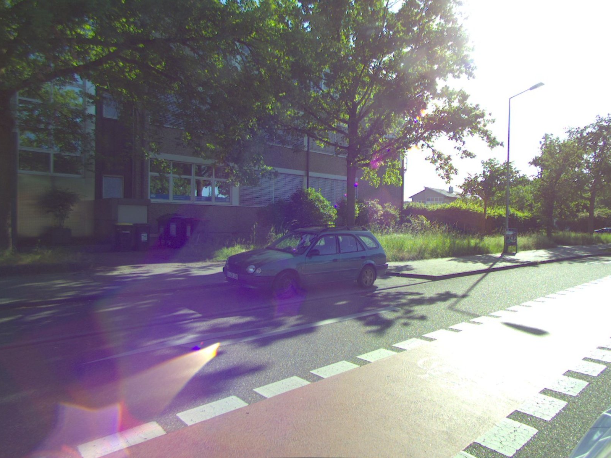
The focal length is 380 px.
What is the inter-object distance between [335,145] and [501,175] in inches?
476

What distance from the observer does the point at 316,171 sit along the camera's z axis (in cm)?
2581

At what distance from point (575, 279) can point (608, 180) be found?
34954 mm

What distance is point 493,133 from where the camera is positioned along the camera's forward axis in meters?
16.3

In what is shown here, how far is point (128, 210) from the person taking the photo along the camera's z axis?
15.1 m

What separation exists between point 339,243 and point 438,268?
5.15 metres

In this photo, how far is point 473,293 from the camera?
863 centimetres

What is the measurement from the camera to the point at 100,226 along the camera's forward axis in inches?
683

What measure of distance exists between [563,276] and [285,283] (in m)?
9.03

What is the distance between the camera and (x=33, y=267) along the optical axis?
8759 millimetres

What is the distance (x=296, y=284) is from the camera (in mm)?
7961

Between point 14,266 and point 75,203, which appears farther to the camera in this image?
point 75,203

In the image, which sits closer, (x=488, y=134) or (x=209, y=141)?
(x=209, y=141)

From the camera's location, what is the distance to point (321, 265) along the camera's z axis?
27.2 ft

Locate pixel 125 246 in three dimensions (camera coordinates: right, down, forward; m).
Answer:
(-6.78, 0.64, 14.44)

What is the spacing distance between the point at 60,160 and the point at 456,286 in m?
21.2

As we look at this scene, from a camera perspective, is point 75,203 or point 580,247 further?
point 580,247

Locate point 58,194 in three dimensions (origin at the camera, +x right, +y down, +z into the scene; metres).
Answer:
(-9.28, -1.24, 14.40)

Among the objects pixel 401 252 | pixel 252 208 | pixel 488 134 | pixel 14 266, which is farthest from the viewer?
pixel 252 208

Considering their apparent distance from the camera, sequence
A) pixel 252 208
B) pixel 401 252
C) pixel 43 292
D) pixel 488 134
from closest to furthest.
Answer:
1. pixel 43 292
2. pixel 401 252
3. pixel 488 134
4. pixel 252 208

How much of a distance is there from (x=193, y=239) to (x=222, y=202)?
27.1ft

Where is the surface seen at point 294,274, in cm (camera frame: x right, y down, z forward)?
(-23, 92, 788)

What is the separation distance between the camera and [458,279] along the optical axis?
10677 millimetres
